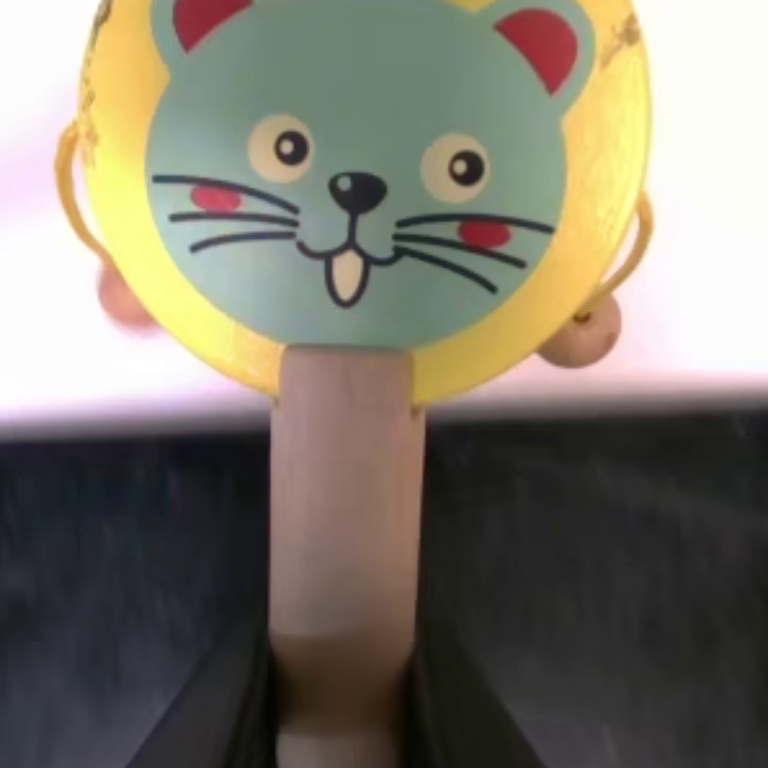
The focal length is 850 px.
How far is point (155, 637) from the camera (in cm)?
19.8
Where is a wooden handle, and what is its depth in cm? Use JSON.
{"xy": [346, 423], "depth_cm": 7.8}
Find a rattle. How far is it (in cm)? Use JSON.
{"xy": [354, 148], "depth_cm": 7.3}
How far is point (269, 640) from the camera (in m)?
0.082
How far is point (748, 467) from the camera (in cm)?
21.1
